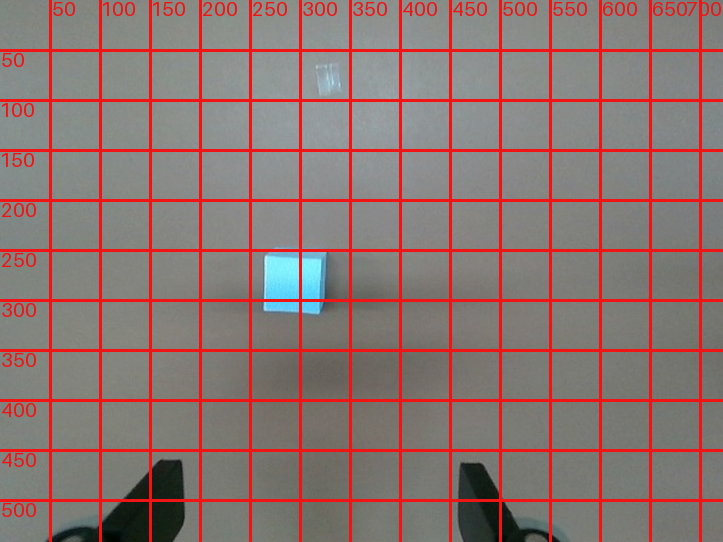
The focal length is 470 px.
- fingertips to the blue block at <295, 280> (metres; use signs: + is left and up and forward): [0.048, 0.049, 0.315]
